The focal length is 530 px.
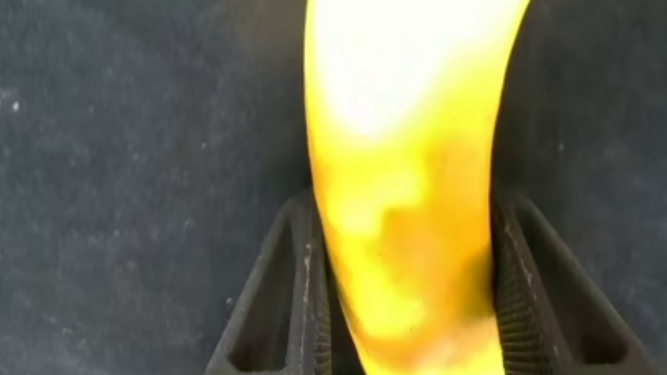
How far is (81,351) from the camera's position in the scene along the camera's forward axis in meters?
0.14

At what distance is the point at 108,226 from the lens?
0.12 metres

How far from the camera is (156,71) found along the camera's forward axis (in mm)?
108

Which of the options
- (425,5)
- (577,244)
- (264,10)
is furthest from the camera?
(577,244)

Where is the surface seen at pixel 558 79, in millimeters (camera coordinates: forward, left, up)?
(114, -49, 23)

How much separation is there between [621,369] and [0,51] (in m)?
0.12

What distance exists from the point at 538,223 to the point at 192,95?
0.07 meters

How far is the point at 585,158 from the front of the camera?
0.12m

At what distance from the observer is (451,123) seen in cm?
8.7

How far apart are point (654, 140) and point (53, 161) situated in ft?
0.44

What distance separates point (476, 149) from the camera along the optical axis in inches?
3.67

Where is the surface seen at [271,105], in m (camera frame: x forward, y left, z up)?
(0.112, 0.013, 0.017)

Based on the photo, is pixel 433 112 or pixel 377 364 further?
pixel 377 364

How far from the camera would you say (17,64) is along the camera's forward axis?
0.11m

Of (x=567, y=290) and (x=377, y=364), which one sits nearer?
(x=567, y=290)

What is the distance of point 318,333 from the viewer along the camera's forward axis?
0.280ft

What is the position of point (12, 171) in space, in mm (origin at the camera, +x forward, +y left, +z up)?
(115, 68, 3)

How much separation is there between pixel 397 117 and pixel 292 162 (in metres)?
0.04

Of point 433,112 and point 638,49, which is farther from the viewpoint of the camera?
point 638,49

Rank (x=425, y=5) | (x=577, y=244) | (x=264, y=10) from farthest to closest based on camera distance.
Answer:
1. (x=577, y=244)
2. (x=264, y=10)
3. (x=425, y=5)

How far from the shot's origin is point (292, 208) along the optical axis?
111mm
